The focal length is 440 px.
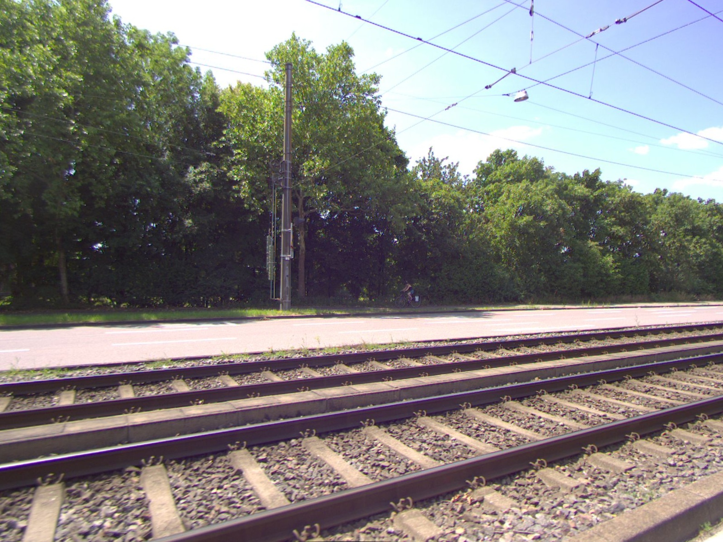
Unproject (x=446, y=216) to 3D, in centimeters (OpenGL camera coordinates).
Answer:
(642, 395, -3379)

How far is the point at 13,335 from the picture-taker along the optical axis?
1101 cm

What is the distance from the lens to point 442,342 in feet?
30.0

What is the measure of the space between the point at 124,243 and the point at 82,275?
3047mm

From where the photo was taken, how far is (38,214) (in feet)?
74.7

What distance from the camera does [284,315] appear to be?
59.1 feet

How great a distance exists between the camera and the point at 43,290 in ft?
71.2

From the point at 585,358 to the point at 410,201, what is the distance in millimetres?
18180

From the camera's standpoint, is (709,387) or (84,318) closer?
(709,387)

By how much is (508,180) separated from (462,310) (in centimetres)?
1878

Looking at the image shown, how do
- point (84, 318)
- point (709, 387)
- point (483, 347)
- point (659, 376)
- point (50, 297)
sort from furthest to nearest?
1. point (50, 297)
2. point (84, 318)
3. point (483, 347)
4. point (659, 376)
5. point (709, 387)

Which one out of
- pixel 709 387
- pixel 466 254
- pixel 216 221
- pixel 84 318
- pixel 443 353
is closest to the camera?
pixel 709 387

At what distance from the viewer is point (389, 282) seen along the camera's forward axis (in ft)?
98.5

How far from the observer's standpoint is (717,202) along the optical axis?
4788cm

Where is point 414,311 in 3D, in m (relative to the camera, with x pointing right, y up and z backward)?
(2.50, -1.85, -21.17)

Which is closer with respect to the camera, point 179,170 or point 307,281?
point 179,170

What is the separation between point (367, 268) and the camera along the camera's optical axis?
29051 millimetres

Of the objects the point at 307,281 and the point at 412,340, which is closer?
the point at 412,340

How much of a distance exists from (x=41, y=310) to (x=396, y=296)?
17727 mm

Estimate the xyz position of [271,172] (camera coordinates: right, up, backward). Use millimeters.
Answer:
(-4842, 5088, -23921)

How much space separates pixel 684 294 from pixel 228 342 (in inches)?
1747

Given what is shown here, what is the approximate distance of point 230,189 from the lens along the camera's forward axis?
79.4ft

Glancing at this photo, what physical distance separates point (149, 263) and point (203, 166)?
5.73m
